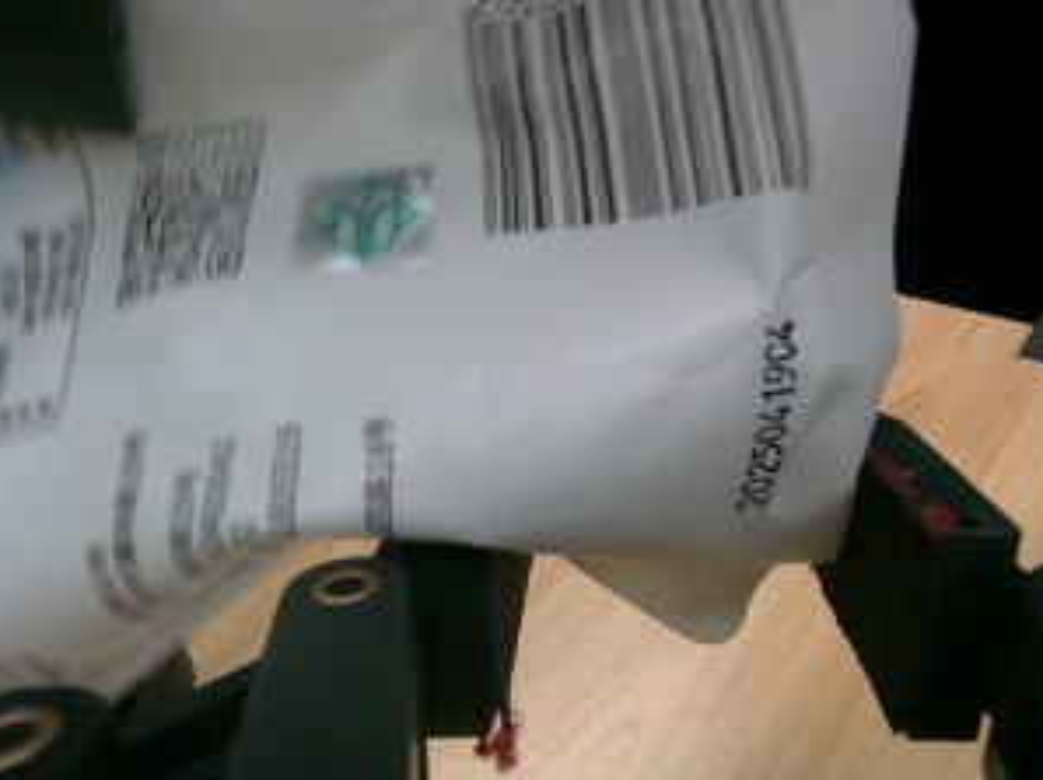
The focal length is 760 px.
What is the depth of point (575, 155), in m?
0.061
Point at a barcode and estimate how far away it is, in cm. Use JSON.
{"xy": [638, 92], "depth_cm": 5.9}
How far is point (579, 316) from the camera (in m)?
0.060
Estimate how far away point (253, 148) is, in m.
0.063
